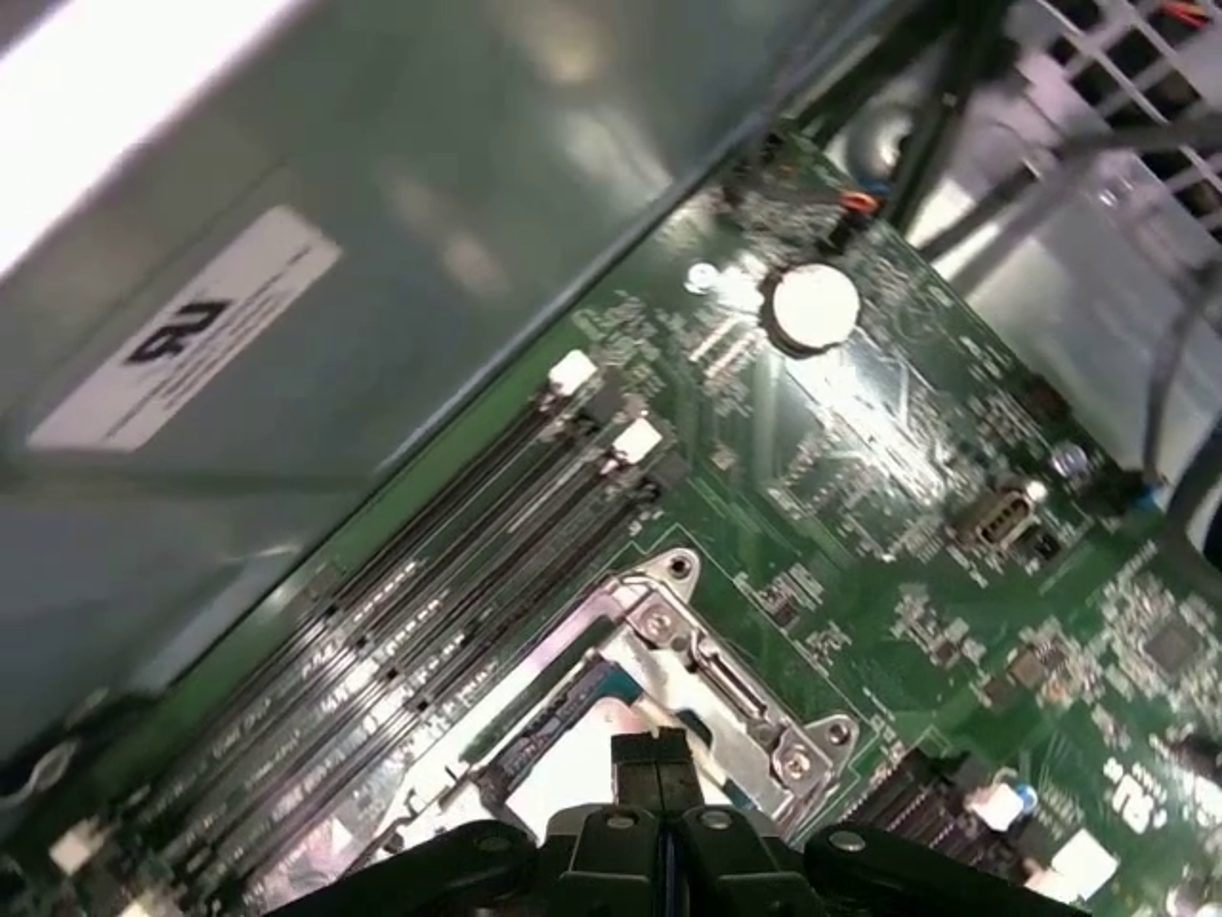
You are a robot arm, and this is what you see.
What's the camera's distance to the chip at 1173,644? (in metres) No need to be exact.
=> 0.19 metres
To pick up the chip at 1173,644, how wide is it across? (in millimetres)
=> 12 millimetres
